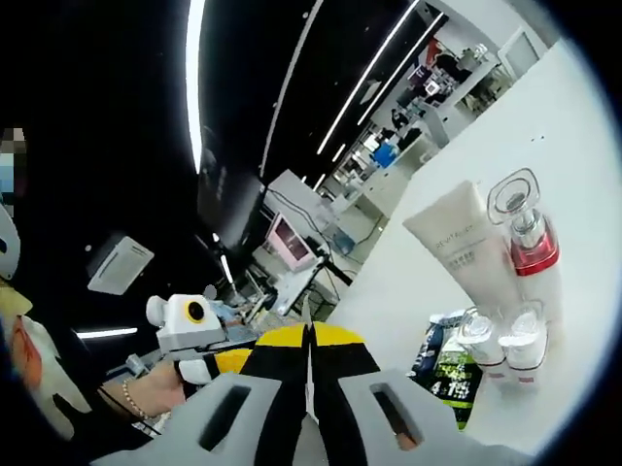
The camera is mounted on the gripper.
**Question:** Looking at this photo, what's the depth of the point at (440, 83)?
**Answer:** The z-distance from the camera to the point at (440, 83) is 2.89m.

**Question:** Let me know the depth of the point at (404, 153).
**Answer:** The estimated depth of the point at (404, 153) from the camera is 2.21m.

**Question:** closest to cam between the pale squeeze tube at (466, 254) and the point at (379, 382)?
**Answer:** Measured from the camera, the closer of the pale squeeze tube at (466, 254) and the point at (379, 382) is the point at (379, 382).

**Question:** How long would a straight line from the pale squeeze tube at (466, 254) to the point at (440, 83) be?
**Answer:** distance from the pale squeeze tube at (466, 254) to the point at (440, 83) is roughly 5.18m

**Question:** Assess if the point at (472, 228) is at a larger distance from the camera than the point at (152, 354).
**Answer:** no

**Question:** Does the camera see the point at (422, 95) at a greater distance than the point at (180, 142)?
**Answer:** yes

**Question:** how far between the point at (422, 95) and the point at (404, 153)
**Answer:** The real-world distance between the point at (422, 95) and the point at (404, 153) is approximately 3.01m.

**Question:** Next, the distance between the point at (379, 382) and the point at (152, 354).
**Answer:** A straight line from the point at (379, 382) to the point at (152, 354) would be 6.30m long.

